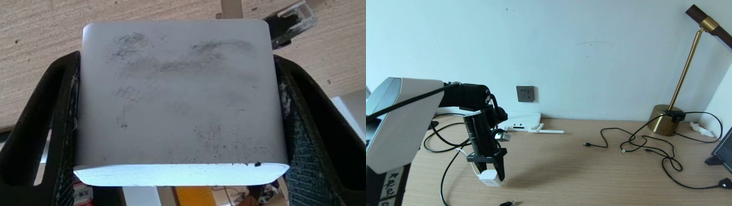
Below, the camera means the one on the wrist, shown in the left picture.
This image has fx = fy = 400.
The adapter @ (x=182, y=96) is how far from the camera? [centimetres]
It's about 11.1 centimetres away.

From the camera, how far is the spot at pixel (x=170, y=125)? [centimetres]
Its depth is about 10.8 centimetres.

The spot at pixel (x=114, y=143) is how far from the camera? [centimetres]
10.6 centimetres.

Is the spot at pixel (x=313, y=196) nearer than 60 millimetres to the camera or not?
no

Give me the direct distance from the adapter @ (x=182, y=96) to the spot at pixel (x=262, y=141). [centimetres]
They're about 2.5 centimetres apart.

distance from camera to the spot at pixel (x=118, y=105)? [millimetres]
I'd estimate 108 millimetres.

